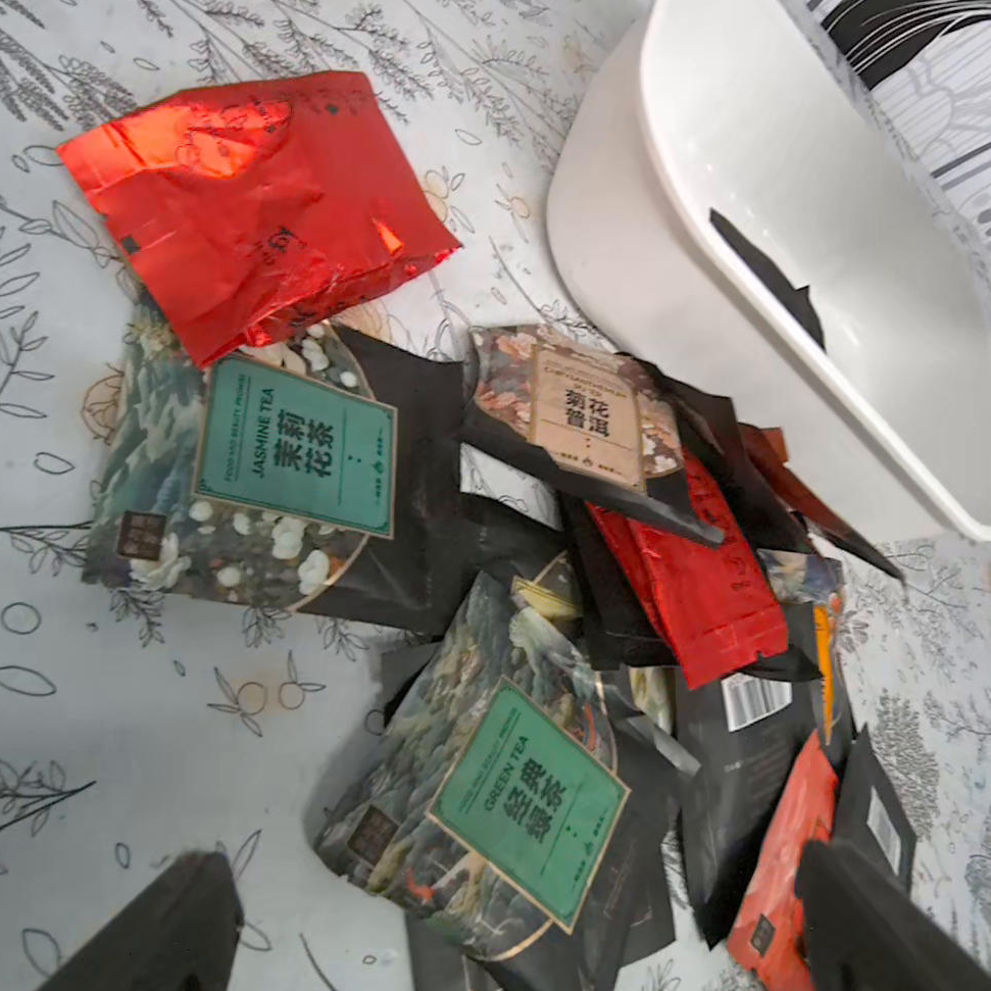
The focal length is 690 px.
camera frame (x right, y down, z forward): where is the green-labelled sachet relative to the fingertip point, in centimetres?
(0.7, 2.3, 8.1)
